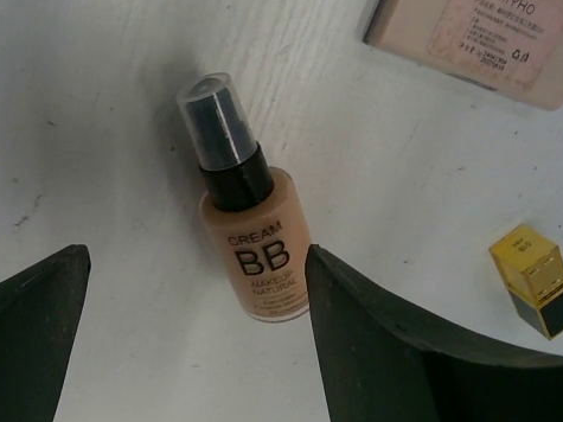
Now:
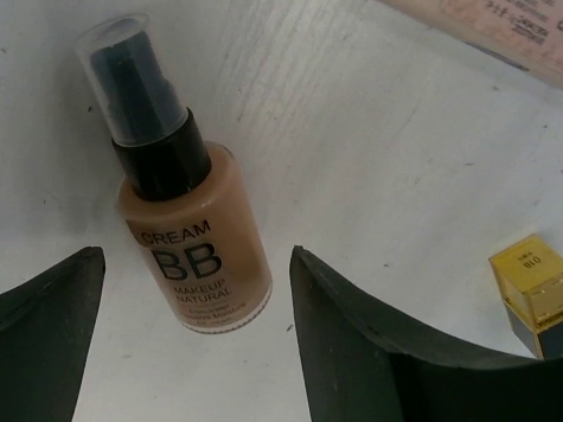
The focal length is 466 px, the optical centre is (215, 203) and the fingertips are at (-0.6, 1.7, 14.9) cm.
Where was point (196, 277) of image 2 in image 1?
[270, 270]
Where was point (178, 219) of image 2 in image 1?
[255, 223]
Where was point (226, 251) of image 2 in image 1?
[292, 248]
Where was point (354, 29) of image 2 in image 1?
[365, 71]
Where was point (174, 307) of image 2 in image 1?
[249, 302]
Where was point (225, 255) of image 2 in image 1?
[291, 250]
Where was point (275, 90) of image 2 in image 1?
[309, 123]
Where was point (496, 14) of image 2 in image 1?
[467, 51]
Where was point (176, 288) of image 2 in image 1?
[253, 282]
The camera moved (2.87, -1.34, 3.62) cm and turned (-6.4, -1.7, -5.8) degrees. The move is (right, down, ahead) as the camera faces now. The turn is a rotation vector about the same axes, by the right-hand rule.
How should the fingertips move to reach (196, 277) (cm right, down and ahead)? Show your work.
In image 1: (270, 270)
Lens distortion: small
Without the rotation = (270, 270) rotated by (6.4, 1.7, 5.8) degrees = (279, 224)
Parallax in x = 279 − 196 = 83 px
Pixels from centre = 279 − 215 = 64 px
Depth = (focal length × move right − pixels from centre × move ahead) ÷ parallax = (466 × 2.87 − 64 × 3.62) ÷ 83 = (1337.42 − 231.68) ÷ 83 = 1105.74 ÷ 83 = 13.3 cm
Right of the camera = (x − centre x) × depth ÷ focal length = (196 − 215) × 13.3 ÷ 466 = -0.5 cm
Down from the camera = (y − centre y) × depth ÷ focal length = (277 − 203) × 13.3 ÷ 466 = 2.1 cm
From the fingertips = (right, down, depth) − fingertips = (-0.5, 2.1, 13.3) − (-0.6, 1.7, 14.9) = (0.1, 0.4, -1.6) cm
Between the fingers? yes
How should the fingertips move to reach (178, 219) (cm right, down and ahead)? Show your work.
In image 1: (255, 223)
Lens distortion: small
Without the rotation = (255, 223) rotated by (6.4, 1.7, 5.8) degrees = (269, 176)
Parallax in x = 269 − 178 = 91 px
Pixels from centre = 269 − 215 = 54 px
Depth = (focal length × move right − pixels from centre × move ahead) ÷ parallax = (466 × 2.87 − 54 × 3.62) ÷ 91 = (1337.42 − 195.48) ÷ 91 = 1141.94 ÷ 91 = 12.5 cm
Right of the camera = (x − centre x) × depth ÷ focal length = (178 − 215) × 12.5 ÷ 466 = -1.0 cm
Down from the camera = (y − centre y) × depth ÷ focal length = (219 − 203) × 12.5 ÷ 466 = 0.4 cm
From the fingertips = (right, down, depth) − fingertips = (-1.0, 0.4, 12.5) − (-0.6, 1.7, 14.9) = (-0.4, -1.3, -2.4) cm
Between the fingers? no
